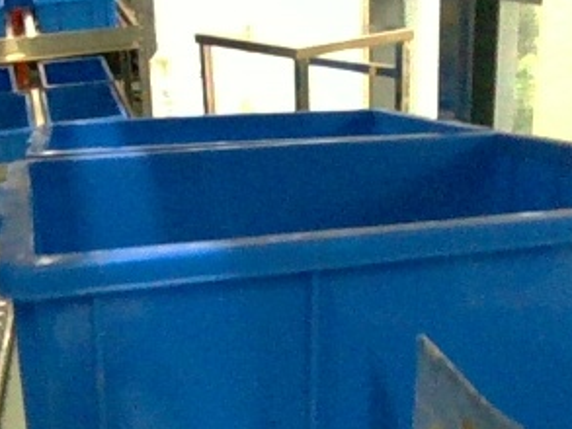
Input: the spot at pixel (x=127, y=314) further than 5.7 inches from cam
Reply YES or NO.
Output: YES
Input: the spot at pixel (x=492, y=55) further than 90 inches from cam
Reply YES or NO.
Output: NO
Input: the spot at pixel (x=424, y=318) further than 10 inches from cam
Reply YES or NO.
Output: YES
